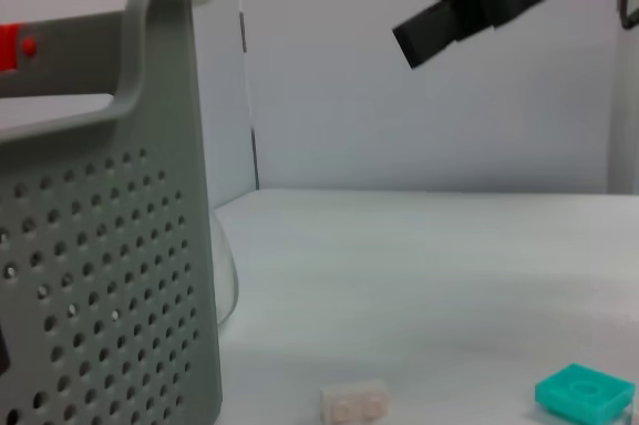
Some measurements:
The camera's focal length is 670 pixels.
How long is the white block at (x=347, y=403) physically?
1.3 in

